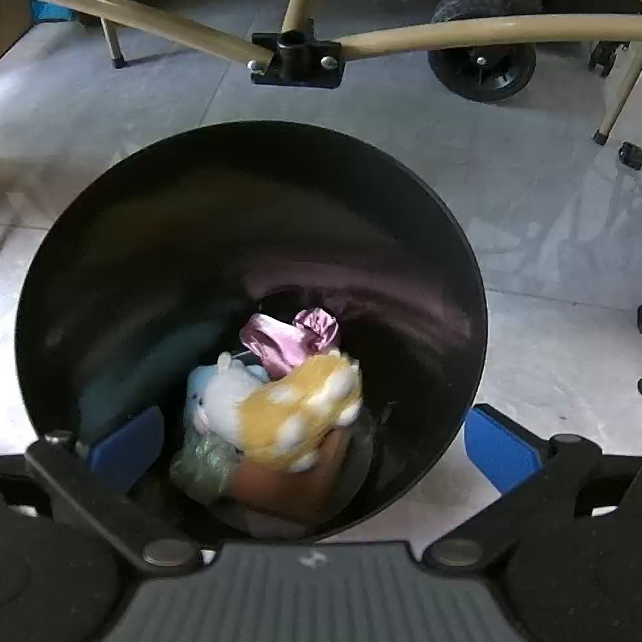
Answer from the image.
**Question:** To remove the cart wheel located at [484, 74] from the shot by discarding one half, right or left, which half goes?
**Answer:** right

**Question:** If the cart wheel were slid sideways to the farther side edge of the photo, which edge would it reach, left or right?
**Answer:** left

